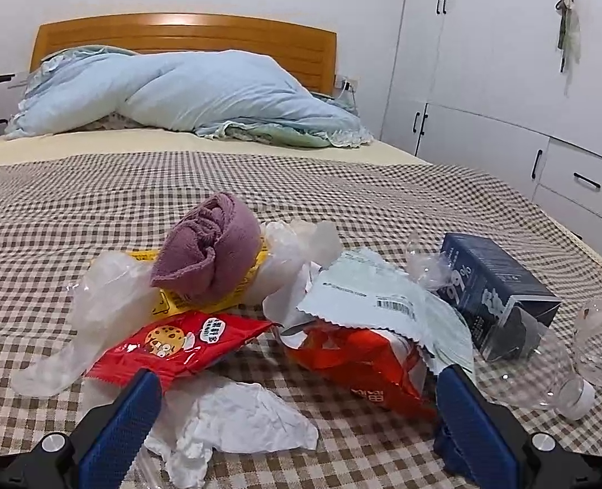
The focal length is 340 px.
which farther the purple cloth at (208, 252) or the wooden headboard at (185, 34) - The wooden headboard.
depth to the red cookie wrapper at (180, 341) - 169 mm.
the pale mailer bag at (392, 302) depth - 186 mm.
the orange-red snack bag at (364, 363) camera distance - 158 mm.
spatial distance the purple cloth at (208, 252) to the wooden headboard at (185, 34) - 1887 mm.
